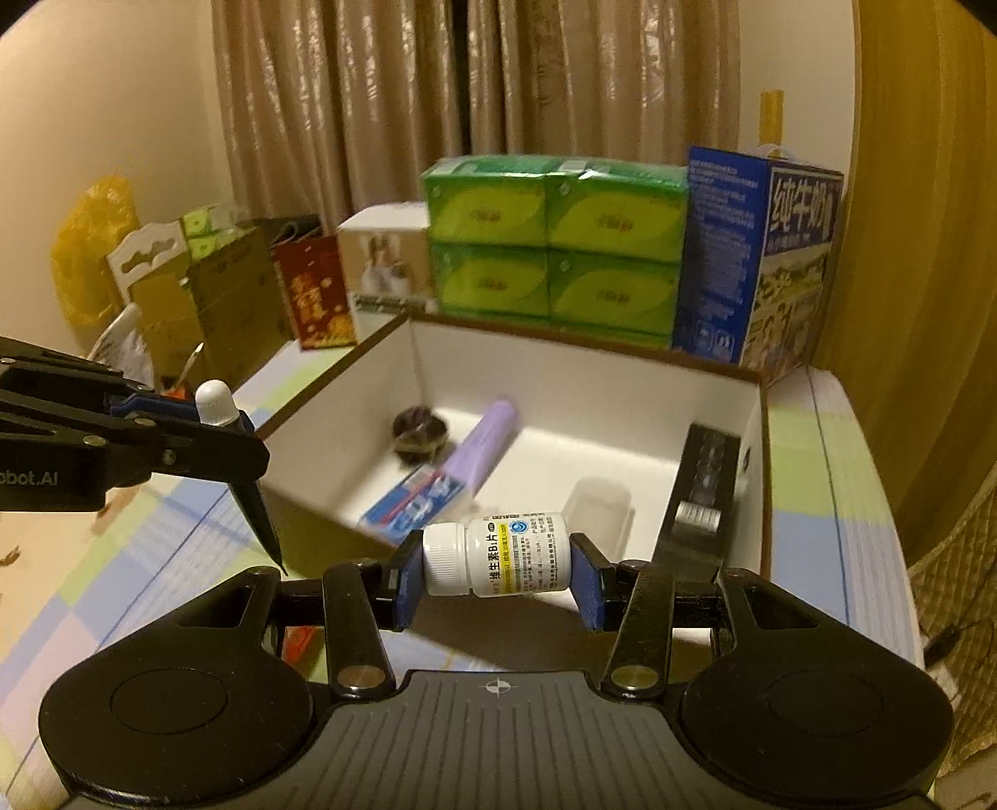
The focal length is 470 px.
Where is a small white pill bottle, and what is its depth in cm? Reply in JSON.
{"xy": [496, 555], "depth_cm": 12.6}
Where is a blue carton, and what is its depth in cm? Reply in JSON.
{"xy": [759, 228], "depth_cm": 33.8}
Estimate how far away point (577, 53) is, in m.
0.969
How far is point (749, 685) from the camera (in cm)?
5.0
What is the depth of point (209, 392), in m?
0.189
